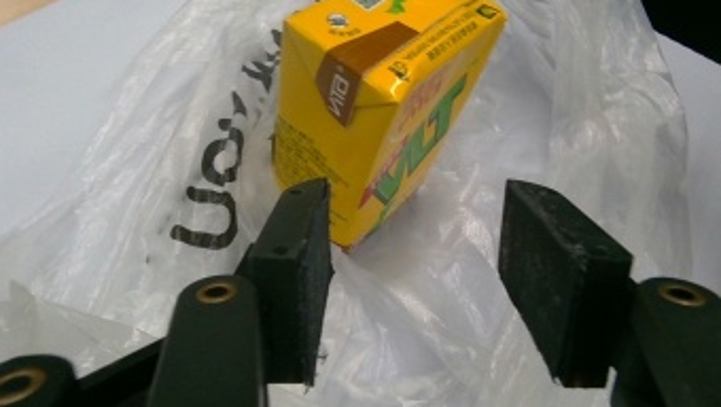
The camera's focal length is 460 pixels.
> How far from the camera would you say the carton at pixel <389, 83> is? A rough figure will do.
12 cm
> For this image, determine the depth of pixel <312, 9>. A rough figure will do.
13 cm
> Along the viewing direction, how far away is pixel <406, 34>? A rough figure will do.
13 cm
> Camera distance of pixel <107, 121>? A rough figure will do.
22 cm
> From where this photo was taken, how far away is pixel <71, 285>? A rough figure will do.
18 cm
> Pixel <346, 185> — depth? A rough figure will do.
15 cm
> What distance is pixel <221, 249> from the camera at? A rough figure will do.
18 cm
